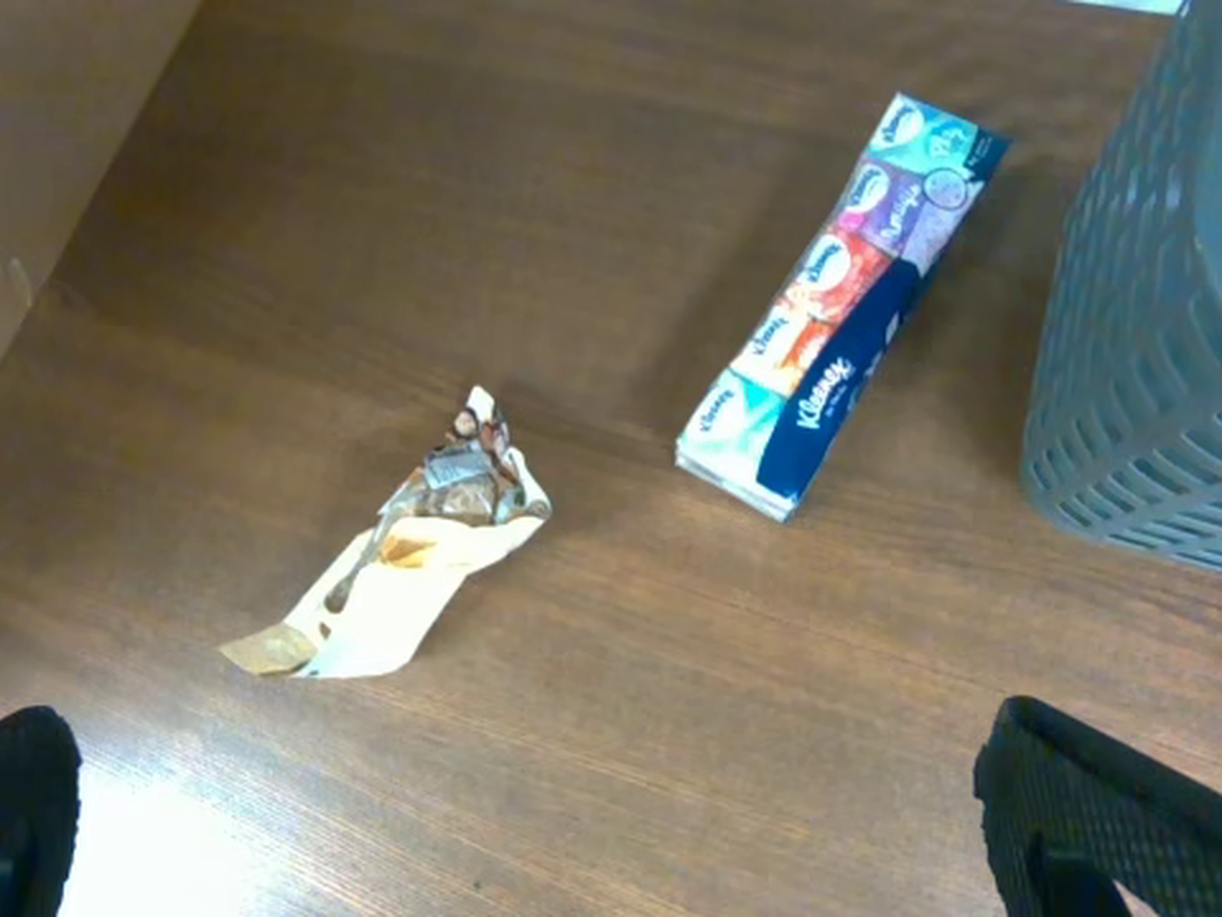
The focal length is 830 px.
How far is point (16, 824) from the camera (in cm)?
7.2
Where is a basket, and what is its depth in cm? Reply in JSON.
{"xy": [1202, 431], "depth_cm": 27.5}
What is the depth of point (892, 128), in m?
0.500
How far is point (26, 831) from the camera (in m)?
0.073
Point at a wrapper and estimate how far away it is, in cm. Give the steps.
Pixel: (467, 510)
Endpoints: (296, 673), (515, 449)
Size in the image = √((515 − 296)² + (673 − 449)²) = 313 px
Physical size ≈ 16.8 cm
Depth = focal length × physical size / size in the image = 830 × 16.8 / 313 = 44.5 cm
